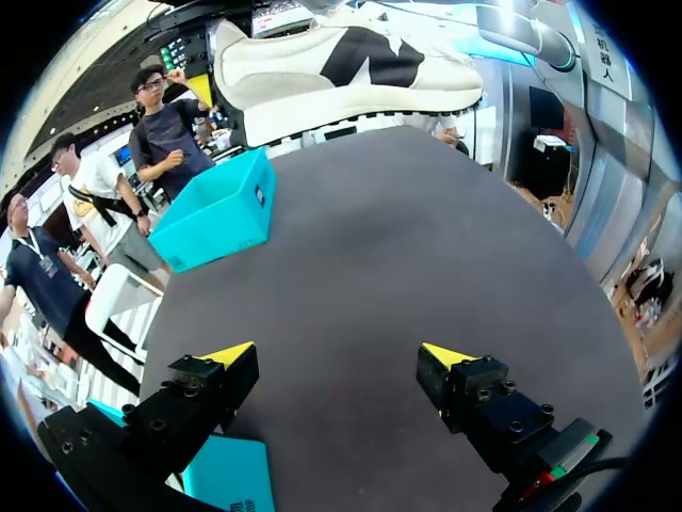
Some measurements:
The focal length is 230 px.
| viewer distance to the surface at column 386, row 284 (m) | 0.353 |
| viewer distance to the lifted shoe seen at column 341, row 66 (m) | 0.121 |
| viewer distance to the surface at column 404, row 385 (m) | 0.241 |
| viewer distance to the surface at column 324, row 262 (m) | 0.417 |
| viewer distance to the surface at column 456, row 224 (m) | 0.405 |
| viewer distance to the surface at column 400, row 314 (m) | 0.312 |
